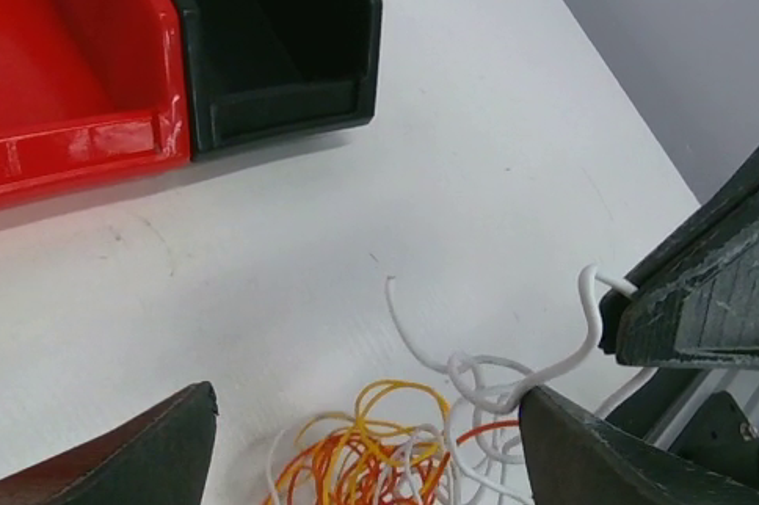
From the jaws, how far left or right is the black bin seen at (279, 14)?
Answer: Left: 5.5 cm
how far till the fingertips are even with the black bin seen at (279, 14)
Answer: Roughly 29.9 cm
